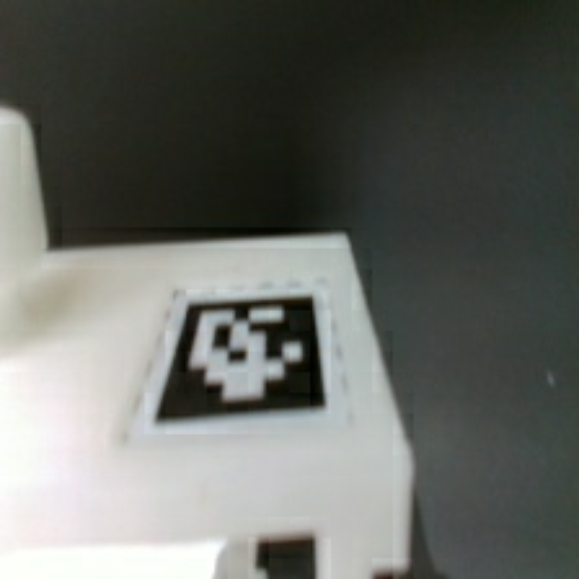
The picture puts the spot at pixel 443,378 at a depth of 12.5 cm.
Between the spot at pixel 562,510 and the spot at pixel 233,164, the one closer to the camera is the spot at pixel 233,164.
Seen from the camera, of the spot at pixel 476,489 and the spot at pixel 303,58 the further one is the spot at pixel 476,489.
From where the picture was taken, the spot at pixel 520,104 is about 10.9 cm away.
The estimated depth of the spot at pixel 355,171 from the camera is 11.1 cm.
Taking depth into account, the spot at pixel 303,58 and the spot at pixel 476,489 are 9.5 cm apart.
